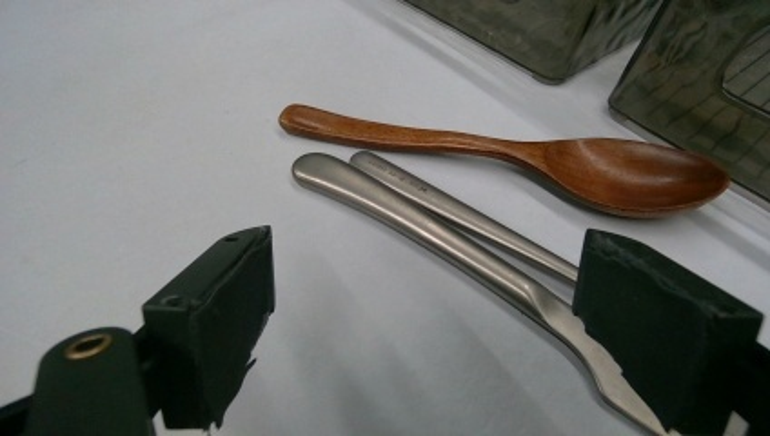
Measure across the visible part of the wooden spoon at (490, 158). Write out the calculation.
True span ≈ 17.7 cm
Edge pixels: (285, 129), (722, 192)
Span in the image = sqrt((722 - 285)^2 + (192 - 129)^2) = 442 px
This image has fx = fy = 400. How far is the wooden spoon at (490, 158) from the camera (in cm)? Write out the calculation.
Depth = focal length * true span / span in the image = 400 * 17.7 / 442 = 16.0 cm
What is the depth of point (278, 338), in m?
0.126
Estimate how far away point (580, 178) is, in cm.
15.4
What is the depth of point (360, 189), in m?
0.158
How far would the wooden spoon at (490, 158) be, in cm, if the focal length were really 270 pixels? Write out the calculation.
Depth = focal length * true span / span in the image = 270 * 17.7 / 442 = 10.8 cm
